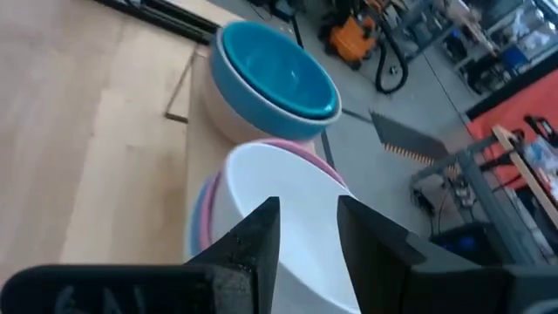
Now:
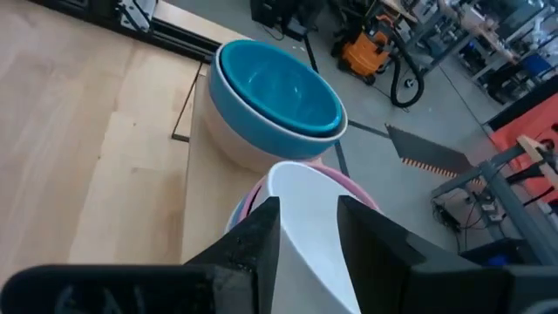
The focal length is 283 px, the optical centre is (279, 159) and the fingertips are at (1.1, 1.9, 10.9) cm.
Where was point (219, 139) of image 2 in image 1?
[217, 118]
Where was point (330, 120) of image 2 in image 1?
[326, 104]
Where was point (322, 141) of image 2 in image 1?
[318, 124]
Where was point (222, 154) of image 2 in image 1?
[220, 134]
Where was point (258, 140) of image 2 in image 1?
[257, 120]
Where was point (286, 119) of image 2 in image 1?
[285, 101]
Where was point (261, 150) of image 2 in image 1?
[260, 130]
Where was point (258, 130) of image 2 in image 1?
[258, 110]
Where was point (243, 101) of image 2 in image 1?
[245, 82]
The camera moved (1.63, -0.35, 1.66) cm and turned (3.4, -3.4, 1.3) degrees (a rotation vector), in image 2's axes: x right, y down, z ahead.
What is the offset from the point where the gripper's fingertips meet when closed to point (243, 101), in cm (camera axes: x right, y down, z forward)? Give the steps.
In image 1: (245, 82)
Lens distortion: small
With the camera's turn undone = (245, 82) rotated by (-3.4, 3.4, -1.3) degrees = (261, 101)
Shift in x = 261 − 243 = 18 px
Pixels from centre = 261 − 279 = -18 px
Depth = (focal length × move right − pixels from centre × move ahead) / shift = (283 × 1.63 − (-18) × 1.66) / 18 = (461.29 − (-29.88)) / 18 = 491.17 / 18 = 27.3 cm
Right of the camera = (x − centre x) × depth / focal length = (243 − 279) × 27.3 / 283 = -3.5 cm
Down from the camera = (y − centre y) × depth / focal length = (101 − 159) × 27.3 / 283 = -5.6 cm
From the fingertips = (right, down, depth) − fingertips = (-3.5, -5.6, 27.3) − (1.1, 1.9, 10.9) = (-4.6, -7.5, 16.4) cm
Between the fingers? no
